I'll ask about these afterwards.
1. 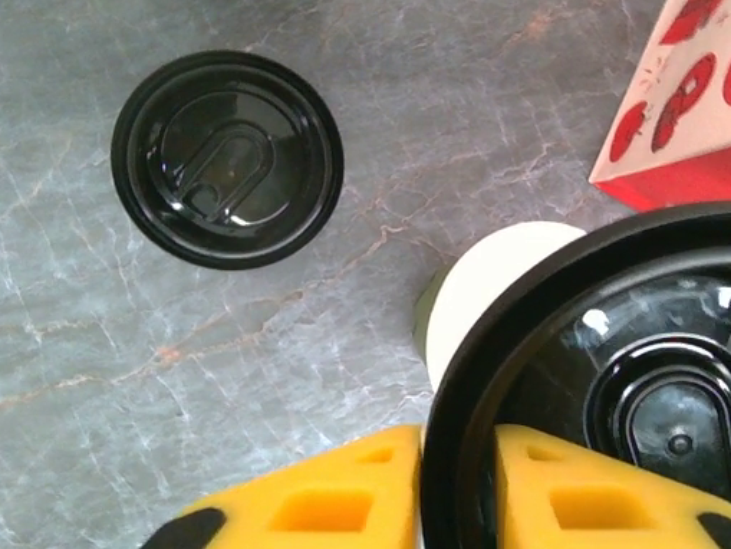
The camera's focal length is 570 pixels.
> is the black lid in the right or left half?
left
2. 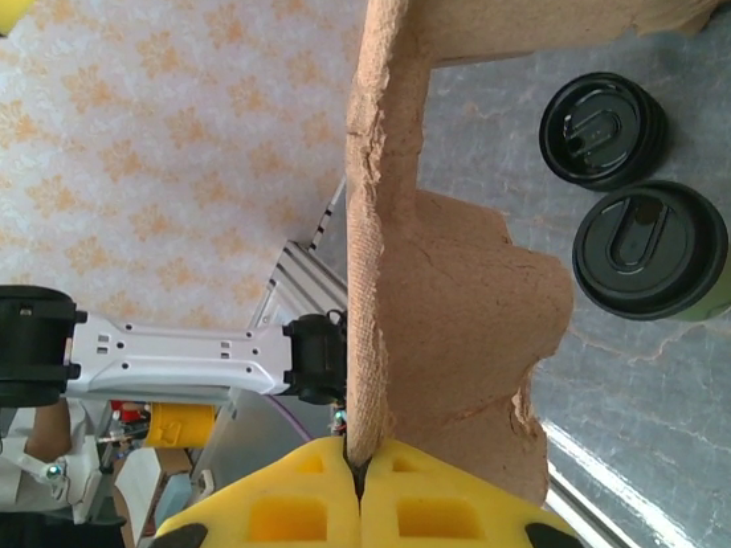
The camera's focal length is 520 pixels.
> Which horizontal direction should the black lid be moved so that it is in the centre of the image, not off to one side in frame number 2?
left
